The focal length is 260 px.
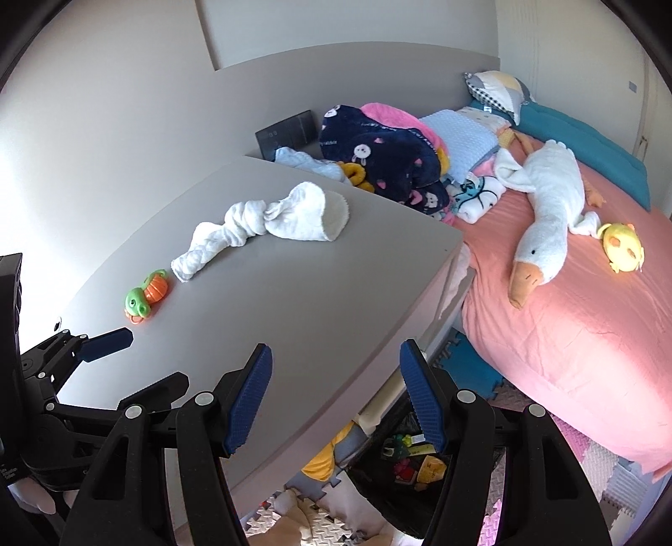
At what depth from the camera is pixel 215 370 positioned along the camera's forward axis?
20.6 cm

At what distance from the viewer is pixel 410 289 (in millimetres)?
229

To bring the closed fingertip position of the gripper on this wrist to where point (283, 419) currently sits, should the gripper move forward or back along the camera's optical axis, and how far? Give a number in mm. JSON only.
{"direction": "forward", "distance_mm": 45}

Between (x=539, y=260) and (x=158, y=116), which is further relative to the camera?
(x=539, y=260)

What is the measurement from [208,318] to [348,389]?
15.7 cm

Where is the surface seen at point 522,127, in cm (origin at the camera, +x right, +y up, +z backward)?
(110.4, 91.6, -101.8)

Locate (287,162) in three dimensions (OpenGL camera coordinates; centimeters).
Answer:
(-11.4, 27.8, -54.5)

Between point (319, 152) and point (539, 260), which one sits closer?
point (539, 260)

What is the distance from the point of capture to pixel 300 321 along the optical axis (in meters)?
0.226

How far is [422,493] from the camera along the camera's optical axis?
1.853ft

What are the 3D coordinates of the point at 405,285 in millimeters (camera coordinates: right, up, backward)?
(65, -3, -233)

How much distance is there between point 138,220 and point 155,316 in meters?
0.280

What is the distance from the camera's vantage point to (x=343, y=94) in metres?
0.597

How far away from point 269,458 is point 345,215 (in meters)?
0.259

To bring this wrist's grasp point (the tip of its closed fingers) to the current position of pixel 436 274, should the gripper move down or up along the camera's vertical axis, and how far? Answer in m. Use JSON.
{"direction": "up", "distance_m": 0.044}

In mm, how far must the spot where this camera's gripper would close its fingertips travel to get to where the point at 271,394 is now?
95

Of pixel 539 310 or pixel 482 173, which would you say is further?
pixel 482 173

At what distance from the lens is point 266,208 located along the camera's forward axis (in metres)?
0.280

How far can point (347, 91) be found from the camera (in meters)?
0.601

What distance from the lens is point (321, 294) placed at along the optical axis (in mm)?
241

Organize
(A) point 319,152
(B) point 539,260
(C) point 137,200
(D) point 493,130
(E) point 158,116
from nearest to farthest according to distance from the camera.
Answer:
(E) point 158,116 → (C) point 137,200 → (B) point 539,260 → (A) point 319,152 → (D) point 493,130

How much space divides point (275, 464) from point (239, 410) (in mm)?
140

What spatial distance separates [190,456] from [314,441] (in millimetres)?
199

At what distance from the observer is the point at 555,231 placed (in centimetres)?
46.7

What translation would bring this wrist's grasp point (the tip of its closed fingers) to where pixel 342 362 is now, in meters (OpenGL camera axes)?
(0.004, -0.027, -0.068)

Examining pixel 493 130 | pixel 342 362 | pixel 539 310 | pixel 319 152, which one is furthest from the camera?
pixel 493 130

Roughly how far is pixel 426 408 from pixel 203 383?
198mm
